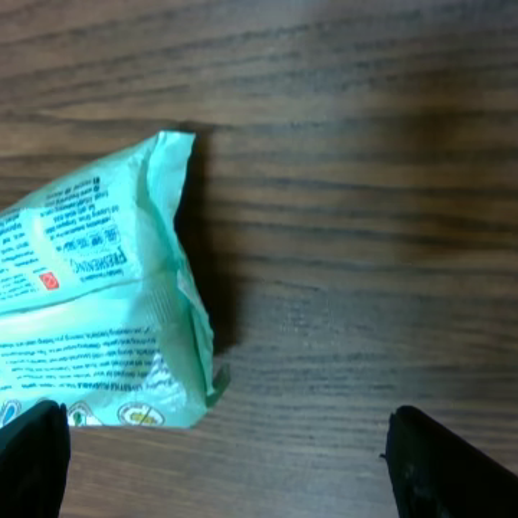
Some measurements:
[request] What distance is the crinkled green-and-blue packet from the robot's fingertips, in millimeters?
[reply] 66
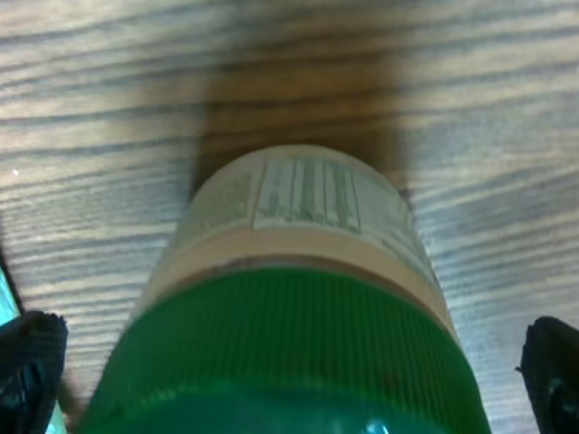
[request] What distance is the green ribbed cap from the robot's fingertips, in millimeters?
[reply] 33
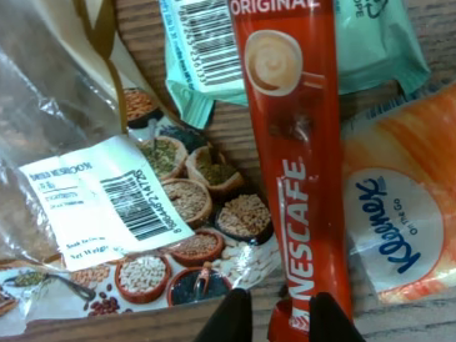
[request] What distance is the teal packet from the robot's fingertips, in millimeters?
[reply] 74
